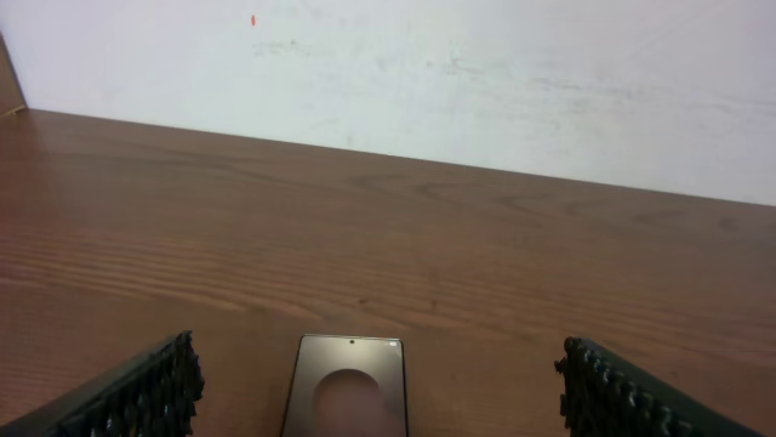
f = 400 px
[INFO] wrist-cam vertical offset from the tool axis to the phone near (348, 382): 14.6 centimeters down
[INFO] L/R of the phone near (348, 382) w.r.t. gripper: left
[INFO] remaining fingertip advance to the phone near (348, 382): 12.1 centimeters
